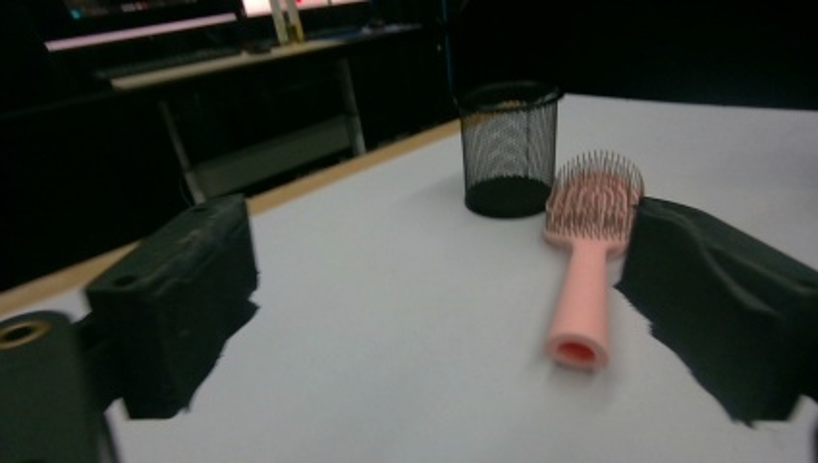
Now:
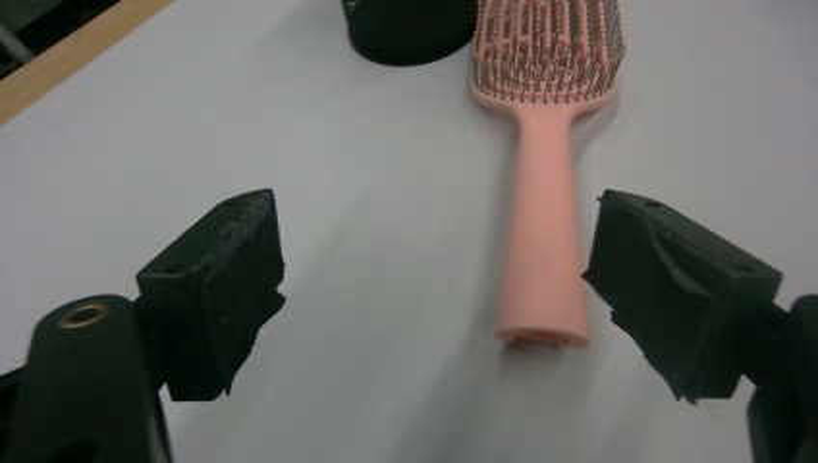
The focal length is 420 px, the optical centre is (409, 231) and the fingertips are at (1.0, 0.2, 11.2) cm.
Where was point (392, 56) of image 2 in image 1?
[492, 212]
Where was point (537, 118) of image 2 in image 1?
[583, 245]
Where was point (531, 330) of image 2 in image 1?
[568, 339]
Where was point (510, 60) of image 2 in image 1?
[569, 217]
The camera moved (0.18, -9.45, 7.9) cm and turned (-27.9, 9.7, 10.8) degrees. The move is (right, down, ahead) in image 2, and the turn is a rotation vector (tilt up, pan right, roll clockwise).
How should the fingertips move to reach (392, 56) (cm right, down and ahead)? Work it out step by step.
In image 1: (492, 212)
Lens distortion: small
Without the rotation = (492, 212) rotated by (27.9, -9.7, -10.8) degrees = (399, -24)
Shift in y = -24 − 56 = -80 px
Pixels from centre = -24 − 231 = -255 px
Depth = (focal length × move down − pixels from centre × move ahead) / shift = (420 × (-9.45) − (-255) × 7.9) / (-80) = (-3969 − (-2014.5)) / (-80) = -1954.5 / (-80) = 24.4 cm
Right of the camera = (x − centre x) × depth / focal length = (392 − 409) × 24.4 / 420 = -1.0 cm
Down from the camera = (y − centre y) × depth / focal length = (56 − 231) × 24.4 / 420 = -10.2 cm
Offset = (right, down, depth) − fingertips = (-1.0, -10.2, 24.4) − (1.0, 0.2, 11.2) = (-2.0, -10.4, 13.2) cm
Between the fingers? no
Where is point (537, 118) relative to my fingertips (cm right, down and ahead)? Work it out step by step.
In image 1: (583, 245)
Lens distortion: small
Without the rotation = (583, 245) rotated by (27.9, -9.7, -10.8) degrees = (499, 2)
Shift in y = 2 − 118 = -116 px
Pixels from centre = 2 − 231 = -229 px
Depth = (focal length × move down − pixels from centre × move ahead) / shift = (420 × (-9.45) − (-229) × 7.9) / (-116) = (-3969 − (-1809.1)) / (-116) = -2159.9 / (-116) = 18.6 cm
Right of the camera = (x − centre x) × depth / focal length = (537 − 409) × 18.6 / 420 = 5.7 cm
Down from the camera = (y − centre y) × depth / focal length = (118 − 231) × 18.6 / 420 = -5.0 cm
Offset = (right, down, depth) − fingertips = (5.7, -5.0, 18.6) − (1.0, 0.2, 11.2) = (4.7, -5.2, 7.4) cm
Between the fingers? no
